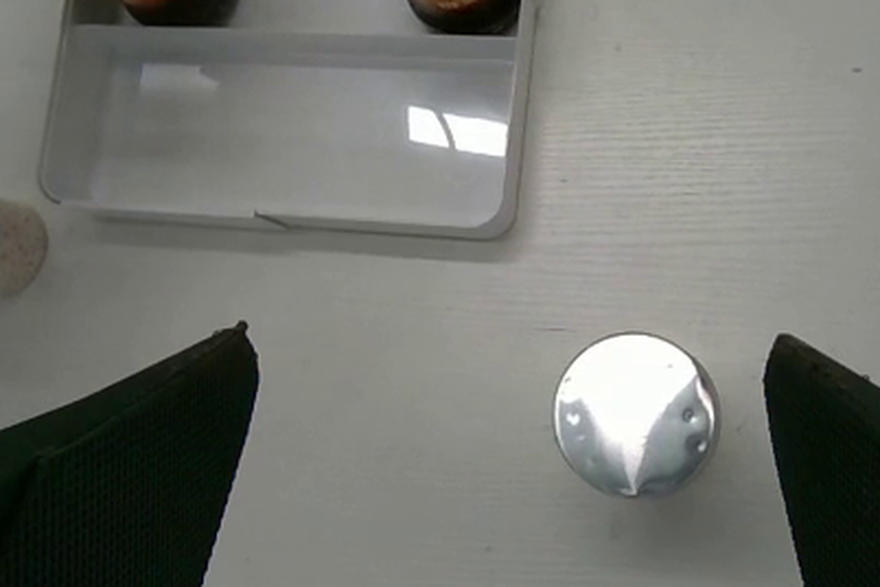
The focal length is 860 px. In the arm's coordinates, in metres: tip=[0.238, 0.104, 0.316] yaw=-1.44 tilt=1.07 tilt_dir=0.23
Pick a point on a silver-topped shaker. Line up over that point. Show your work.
Silver-topped shaker: at (635, 415)
Where the gripper would land: (602, 382)
Gap right in the image ≈ 0.012 m
Gap up in the image ≈ -0.011 m
Image right, in the arm's axes = (cos(yaw), sin(yaw)) = (cos(-1.44), sin(-1.44)) = (0.130, -0.991)
Image up, in the arm's axes = (-sin(yaw), cos(yaw)) = (0.991, 0.130)
Move = gap right × image right + gap up × image up = 0.012 × (0.130, -0.991) + (-0.011) × (0.991, 0.130) = (-0.009, -0.013) m
Target = tip + move = (0.238, 0.104) + (-0.009, -0.013) = (0.229, 0.091) m
Length of the move = √((-0.009)² + (-0.013)²) = 0.016 m
Lined up before the move (within 0.02 m)? 0.016 < 0.02, so yes
